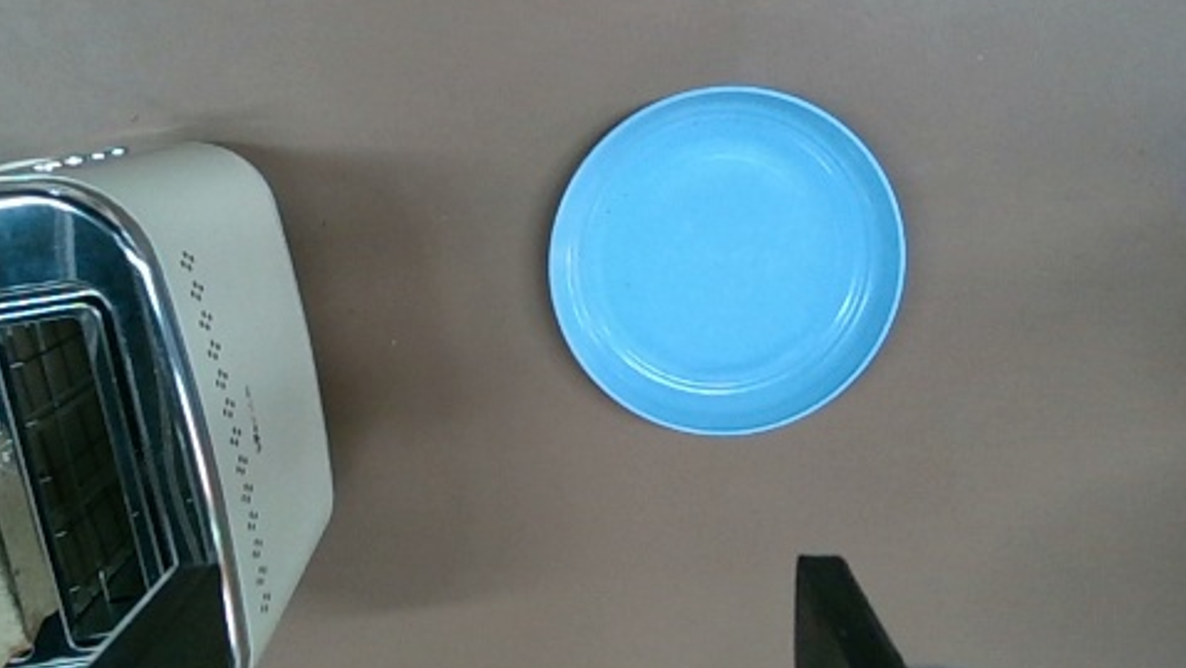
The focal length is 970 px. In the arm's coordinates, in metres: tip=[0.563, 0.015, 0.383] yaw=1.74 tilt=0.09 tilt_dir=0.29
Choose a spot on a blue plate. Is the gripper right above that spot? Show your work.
Blue plate: pixel (728, 249)
Spot straight below the gripper: (552, 204)
Error right in the picture ≈ 0.100 m
Error up in the picture ≈ -0.027 m
Picture right, in the arm's axes = (cos(yaw), sin(yaw)) = (cos(1.74), sin(1.74)) = (-0.168, 0.986)
Picture up, in the arm's axes = (-sin(yaw), cos(yaw)) = (-0.986, -0.168)
Move = error right × picture right + error up × picture up = 0.100 × (-0.168, 0.986) + (-0.027) × (-0.986, -0.168) = (0.010, 0.103) m
New position = tip + move = (0.563, 0.015) + (0.010, 0.103) = (0.573, 0.118) m
Distance to move = √(0.010² + 0.103²) = 0.103 m
Lined up (within 0.02 m)? 0.103 ≥ 0.02, so no
